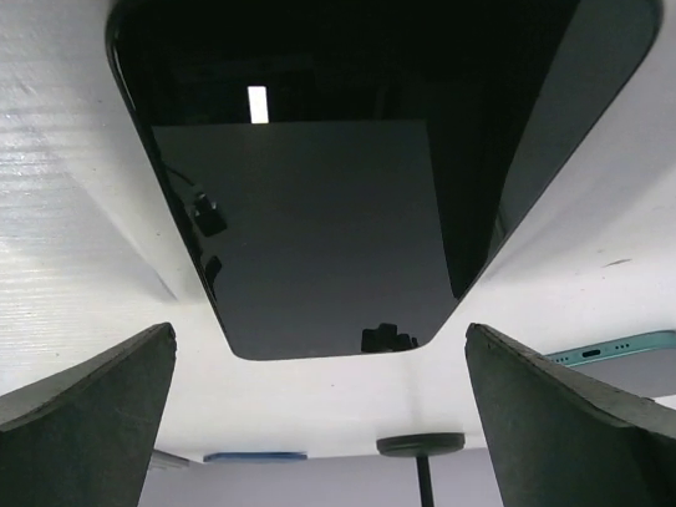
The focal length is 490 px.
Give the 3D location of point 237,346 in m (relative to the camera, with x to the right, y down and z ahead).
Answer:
(-0.037, 0.034, 0.178)

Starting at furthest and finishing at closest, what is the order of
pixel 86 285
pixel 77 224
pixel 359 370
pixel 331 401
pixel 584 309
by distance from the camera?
pixel 331 401, pixel 359 370, pixel 584 309, pixel 86 285, pixel 77 224

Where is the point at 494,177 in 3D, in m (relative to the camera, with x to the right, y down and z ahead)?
(0.028, -0.014, 0.090)

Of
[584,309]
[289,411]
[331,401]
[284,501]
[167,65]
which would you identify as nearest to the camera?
[167,65]

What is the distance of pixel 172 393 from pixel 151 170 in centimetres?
23.0

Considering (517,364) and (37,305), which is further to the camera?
(37,305)

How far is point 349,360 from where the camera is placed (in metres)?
0.234

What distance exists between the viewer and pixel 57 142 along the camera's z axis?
8.1 centimetres

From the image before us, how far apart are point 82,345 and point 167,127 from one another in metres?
0.153

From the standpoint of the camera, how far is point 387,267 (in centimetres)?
12.3

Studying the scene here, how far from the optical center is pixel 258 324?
0.157 meters

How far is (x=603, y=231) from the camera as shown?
12.4cm

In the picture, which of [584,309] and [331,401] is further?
[331,401]

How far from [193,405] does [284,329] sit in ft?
0.672

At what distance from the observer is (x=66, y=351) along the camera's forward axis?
0.648 feet

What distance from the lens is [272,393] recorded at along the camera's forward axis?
298mm

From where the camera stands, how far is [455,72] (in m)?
0.067

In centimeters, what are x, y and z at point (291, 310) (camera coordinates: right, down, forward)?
(-1.4, 1.7, 14.7)

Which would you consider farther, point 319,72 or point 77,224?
point 77,224

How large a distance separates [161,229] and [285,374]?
6.23 inches

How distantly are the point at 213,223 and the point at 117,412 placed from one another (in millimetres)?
48

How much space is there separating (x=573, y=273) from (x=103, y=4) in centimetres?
13.9

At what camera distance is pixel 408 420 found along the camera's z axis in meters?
0.467
